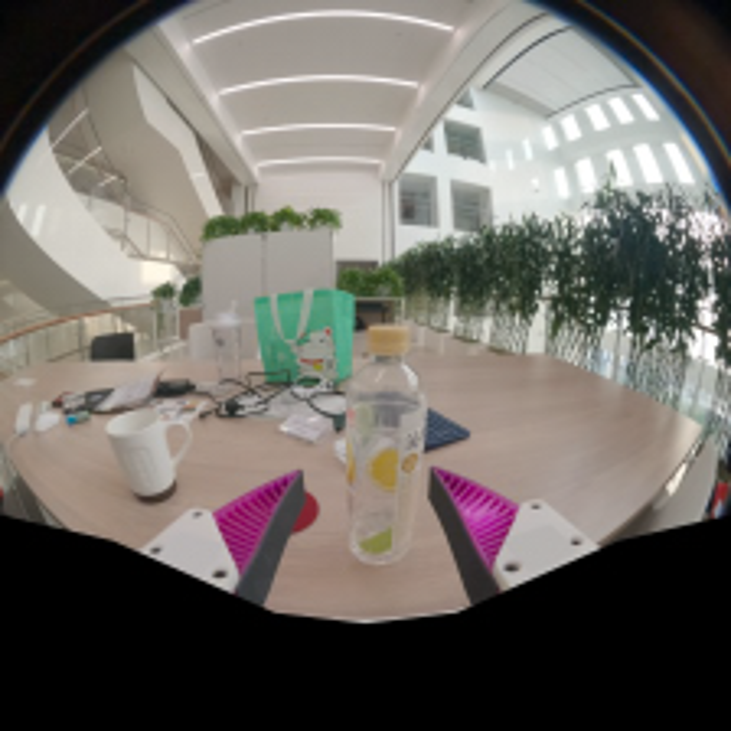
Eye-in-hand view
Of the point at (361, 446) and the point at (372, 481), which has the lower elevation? the point at (372, 481)
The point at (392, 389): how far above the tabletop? 181 millimeters
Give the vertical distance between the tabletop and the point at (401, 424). 159 millimeters
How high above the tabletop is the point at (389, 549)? 33 millimeters
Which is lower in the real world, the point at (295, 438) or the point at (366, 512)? the point at (295, 438)
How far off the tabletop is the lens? 242 millimeters
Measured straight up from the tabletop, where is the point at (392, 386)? 183 millimeters
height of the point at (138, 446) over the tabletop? 88 millimeters
